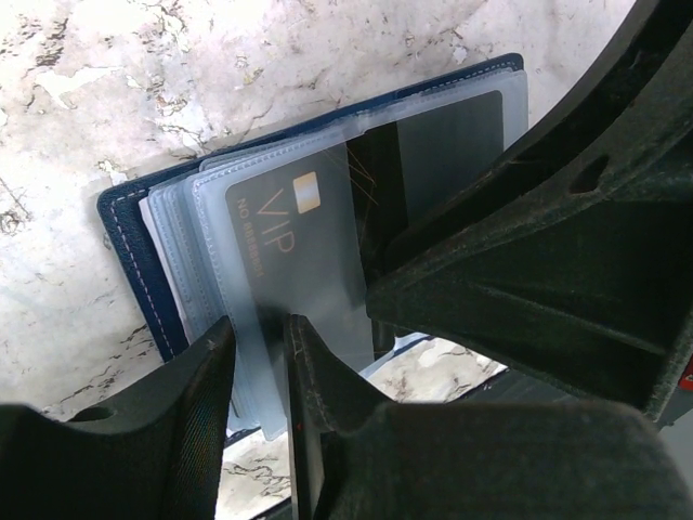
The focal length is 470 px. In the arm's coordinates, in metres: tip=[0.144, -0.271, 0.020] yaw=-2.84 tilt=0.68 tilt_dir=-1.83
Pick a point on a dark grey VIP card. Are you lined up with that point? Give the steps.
Dark grey VIP card: pixel (291, 205)
Going straight down, the gripper lands at: (257, 322)
Gap right in the picture ≈ 0.012 m
Gap up in the picture ≈ 0.037 m
Picture right, in the arm's axes = (cos(yaw), sin(yaw)) = (cos(-2.84), sin(-2.84)) = (-0.955, -0.297)
Picture up, in the arm's axes = (-sin(yaw), cos(yaw)) = (0.297, -0.955)
Move = gap right × picture right + gap up × picture up = 0.012 × (-0.955, -0.297) + 0.037 × (0.297, -0.955) = (0.000, -0.039) m
Target = tip + move = (0.144, -0.271) + (0.000, -0.039) = (0.144, -0.310) m
Distance to move = √(0.000² + (-0.039)²) = 0.039 m
Lined up (within 0.02 m)? 0.039 ≥ 0.02, so no
